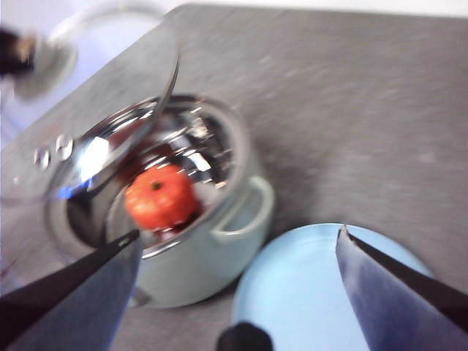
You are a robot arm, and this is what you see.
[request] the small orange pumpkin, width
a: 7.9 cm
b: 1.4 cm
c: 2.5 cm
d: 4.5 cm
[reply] a
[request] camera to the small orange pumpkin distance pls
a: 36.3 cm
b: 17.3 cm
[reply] a
